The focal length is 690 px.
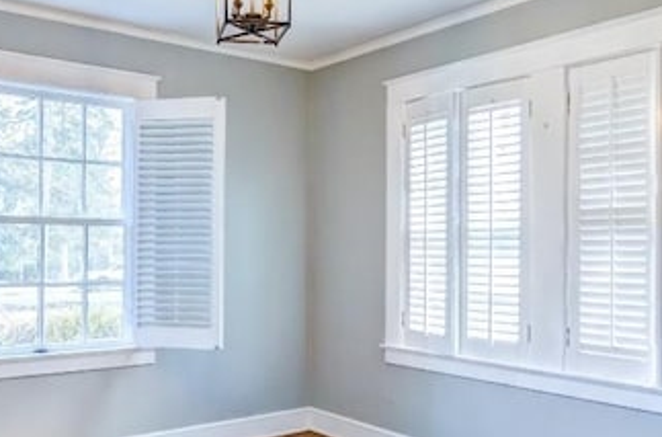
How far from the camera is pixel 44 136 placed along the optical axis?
367cm

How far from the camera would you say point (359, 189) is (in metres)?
4.50

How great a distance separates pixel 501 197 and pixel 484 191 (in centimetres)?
10

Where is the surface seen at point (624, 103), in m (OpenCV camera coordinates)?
(1.27, -0.50, 3.25)

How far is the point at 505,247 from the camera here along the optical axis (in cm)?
366

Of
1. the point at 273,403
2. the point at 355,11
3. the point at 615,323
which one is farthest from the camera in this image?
the point at 273,403

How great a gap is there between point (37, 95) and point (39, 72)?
12 cm

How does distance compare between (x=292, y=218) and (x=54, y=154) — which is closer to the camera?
(x=54, y=154)

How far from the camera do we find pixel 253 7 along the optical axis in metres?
2.13

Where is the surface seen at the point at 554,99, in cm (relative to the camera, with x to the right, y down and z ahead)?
(105, -56, 349)

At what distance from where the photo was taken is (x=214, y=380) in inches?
169

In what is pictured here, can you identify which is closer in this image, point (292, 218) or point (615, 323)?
point (615, 323)

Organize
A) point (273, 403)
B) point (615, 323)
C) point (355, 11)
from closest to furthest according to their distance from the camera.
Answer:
point (615, 323), point (355, 11), point (273, 403)

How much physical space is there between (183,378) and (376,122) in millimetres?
1994

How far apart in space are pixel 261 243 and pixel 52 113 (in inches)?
62.3

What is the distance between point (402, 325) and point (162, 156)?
173 centimetres

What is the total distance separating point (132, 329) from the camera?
3.91m

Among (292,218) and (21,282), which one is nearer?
(21,282)

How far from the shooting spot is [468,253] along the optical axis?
150 inches

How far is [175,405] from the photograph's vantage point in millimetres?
4097

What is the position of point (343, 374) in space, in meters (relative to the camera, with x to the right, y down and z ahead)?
(0.07, 1.03, 4.57)

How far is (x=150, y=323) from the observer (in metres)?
3.86

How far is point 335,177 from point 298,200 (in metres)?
0.32
